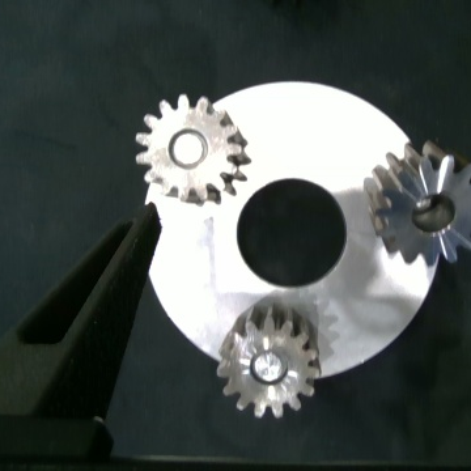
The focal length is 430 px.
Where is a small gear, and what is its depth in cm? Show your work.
Location: (429, 207)
Edge pixels: (420, 155), (442, 256)
Span in the image = sqrt((442 - 420)^2 + (256 - 155)^2) = 103 px
True span ≈ 3.8 cm
Distance from the camera = focal length * true span / span in the image = 430 * 3.8 / 103 = 15.9 cm
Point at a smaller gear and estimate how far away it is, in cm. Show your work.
Location: (194, 157)
Edge pixels: (163, 193), (220, 111)
Span in the image = sqrt((220 - 163)^2 + (193 - 111)^2) = 100 px
True span ≈ 3.9 cm
Distance from the camera = focal length * true span / span in the image = 430 * 3.9 / 100 = 16.8 cm
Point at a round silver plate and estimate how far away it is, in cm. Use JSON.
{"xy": [319, 136], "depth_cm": 19.4}
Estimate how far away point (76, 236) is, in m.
0.20
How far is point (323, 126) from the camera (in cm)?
19.4
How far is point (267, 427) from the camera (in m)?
0.21
